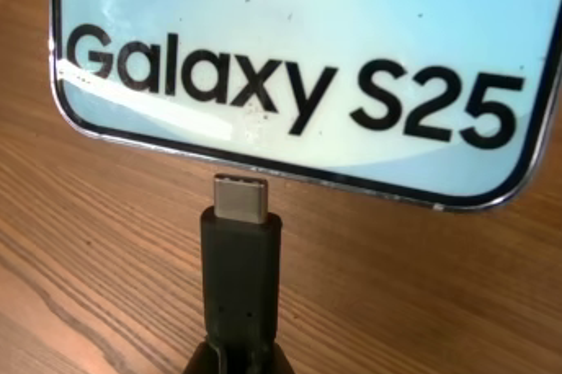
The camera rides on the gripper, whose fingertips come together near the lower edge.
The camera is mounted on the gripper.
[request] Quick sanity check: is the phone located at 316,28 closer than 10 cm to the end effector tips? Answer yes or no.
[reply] Yes
